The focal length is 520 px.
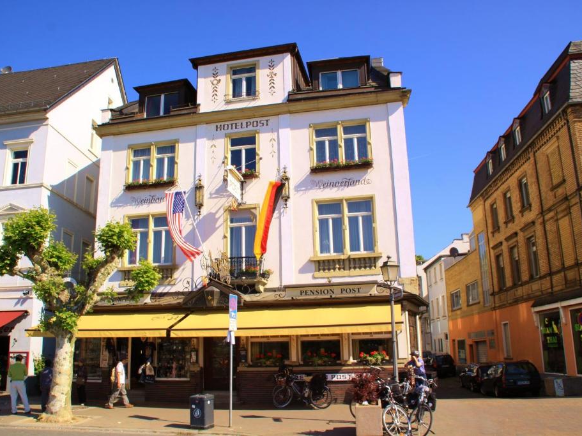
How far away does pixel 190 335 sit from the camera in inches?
664

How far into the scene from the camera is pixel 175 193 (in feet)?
64.5

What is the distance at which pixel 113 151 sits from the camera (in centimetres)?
2170

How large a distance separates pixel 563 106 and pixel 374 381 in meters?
15.7

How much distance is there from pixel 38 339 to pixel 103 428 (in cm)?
927

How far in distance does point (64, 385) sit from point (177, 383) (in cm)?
479

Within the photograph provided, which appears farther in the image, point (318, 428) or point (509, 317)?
point (509, 317)

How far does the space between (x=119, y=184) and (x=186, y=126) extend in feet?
11.9

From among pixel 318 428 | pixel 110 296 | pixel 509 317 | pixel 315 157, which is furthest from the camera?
pixel 509 317

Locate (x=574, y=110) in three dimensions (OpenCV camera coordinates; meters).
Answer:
(11.57, -4.40, 21.18)

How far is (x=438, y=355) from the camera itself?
35.8m

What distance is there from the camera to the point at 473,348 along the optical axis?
1471 inches

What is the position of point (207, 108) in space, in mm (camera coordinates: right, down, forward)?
(-3352, -4410, 21030)

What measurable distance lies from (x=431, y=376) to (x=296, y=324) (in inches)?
222

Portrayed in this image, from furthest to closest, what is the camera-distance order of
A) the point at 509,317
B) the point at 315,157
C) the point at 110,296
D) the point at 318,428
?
the point at 509,317 → the point at 315,157 → the point at 110,296 → the point at 318,428

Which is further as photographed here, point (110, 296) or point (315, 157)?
point (315, 157)

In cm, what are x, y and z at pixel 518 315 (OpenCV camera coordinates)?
(1232, 530, 2817)

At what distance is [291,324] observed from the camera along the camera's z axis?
16547 mm

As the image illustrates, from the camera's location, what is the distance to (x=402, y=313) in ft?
56.4

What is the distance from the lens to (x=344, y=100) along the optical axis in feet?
64.2

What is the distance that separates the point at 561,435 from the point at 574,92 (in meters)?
15.3

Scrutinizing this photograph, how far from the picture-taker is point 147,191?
822 inches

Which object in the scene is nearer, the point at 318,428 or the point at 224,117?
the point at 318,428
